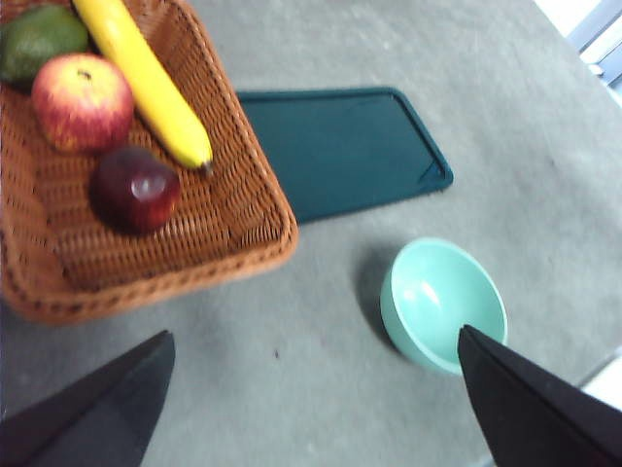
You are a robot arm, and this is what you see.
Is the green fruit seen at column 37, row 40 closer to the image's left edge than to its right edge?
Yes
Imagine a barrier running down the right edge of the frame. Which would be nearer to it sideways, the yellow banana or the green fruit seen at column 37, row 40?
The yellow banana
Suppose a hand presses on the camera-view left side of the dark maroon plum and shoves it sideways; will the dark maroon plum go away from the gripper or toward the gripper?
Toward the gripper
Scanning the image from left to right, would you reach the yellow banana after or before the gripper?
Before
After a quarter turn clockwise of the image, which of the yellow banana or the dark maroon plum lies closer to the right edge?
The yellow banana
